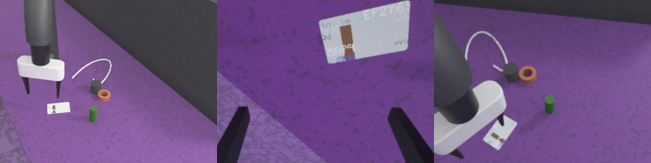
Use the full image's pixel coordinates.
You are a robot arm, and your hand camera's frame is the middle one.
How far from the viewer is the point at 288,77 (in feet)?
0.706

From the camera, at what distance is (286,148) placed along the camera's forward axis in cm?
194.9

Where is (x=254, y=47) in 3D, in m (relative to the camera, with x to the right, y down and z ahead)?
(-0.080, -0.038, 0.186)

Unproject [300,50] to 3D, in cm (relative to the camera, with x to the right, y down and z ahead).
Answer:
(-2.8, -3.5, 19.1)

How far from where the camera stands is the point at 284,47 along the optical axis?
0.613ft

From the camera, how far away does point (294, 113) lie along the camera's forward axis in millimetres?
260

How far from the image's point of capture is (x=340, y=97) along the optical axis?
0.241 meters

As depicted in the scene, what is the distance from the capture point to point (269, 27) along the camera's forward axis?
0.171m

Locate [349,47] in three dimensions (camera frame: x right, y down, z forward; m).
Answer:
(0.025, -0.037, 0.190)

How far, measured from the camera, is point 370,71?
213 millimetres

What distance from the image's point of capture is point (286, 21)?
167 mm

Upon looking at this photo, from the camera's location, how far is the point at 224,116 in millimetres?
1596
